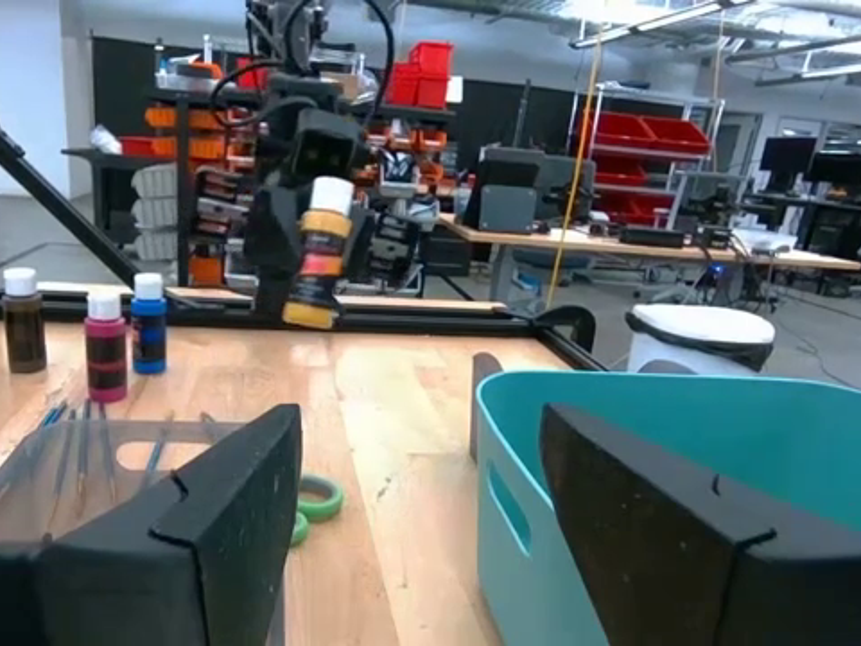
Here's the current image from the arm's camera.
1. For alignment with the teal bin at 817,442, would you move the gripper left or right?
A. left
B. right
B. right
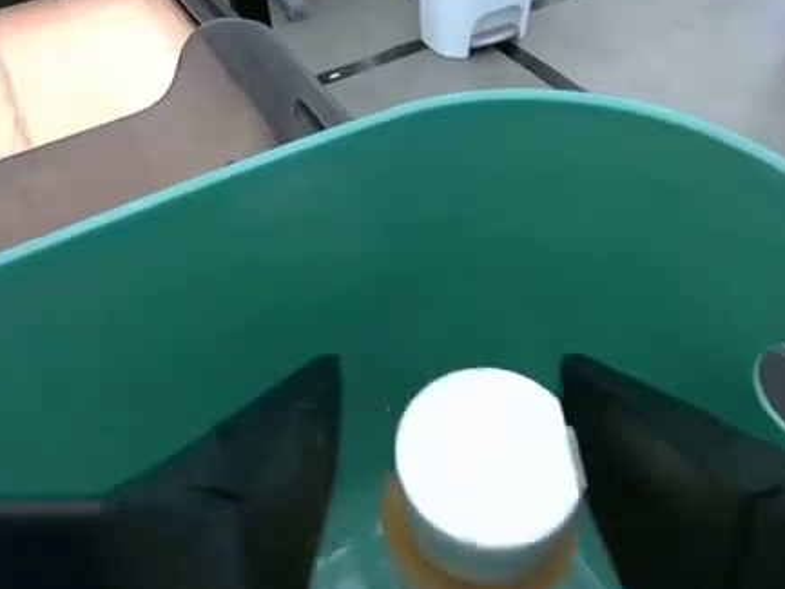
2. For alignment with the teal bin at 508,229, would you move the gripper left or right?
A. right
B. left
A. right
